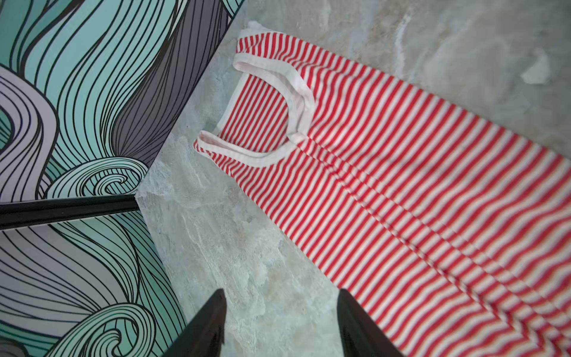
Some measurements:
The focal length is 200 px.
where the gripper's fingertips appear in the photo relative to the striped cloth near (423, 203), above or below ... Below.
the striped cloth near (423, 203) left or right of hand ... Right.
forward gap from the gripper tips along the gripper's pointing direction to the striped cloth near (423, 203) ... 10.0 centimetres.
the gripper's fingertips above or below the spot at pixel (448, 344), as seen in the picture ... Above.
